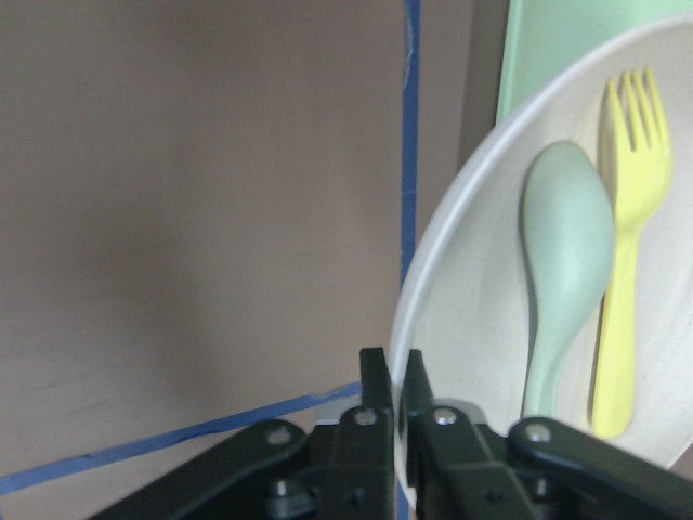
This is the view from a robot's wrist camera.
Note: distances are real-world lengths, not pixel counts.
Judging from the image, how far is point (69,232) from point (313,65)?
Roughly 13.9 centimetres
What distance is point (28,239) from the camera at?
Roughly 22.7 centimetres
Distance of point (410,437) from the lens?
Roughly 12.4 centimetres
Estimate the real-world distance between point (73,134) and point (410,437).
Roughly 19.4 centimetres
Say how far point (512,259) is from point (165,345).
Roughly 18.7 centimetres
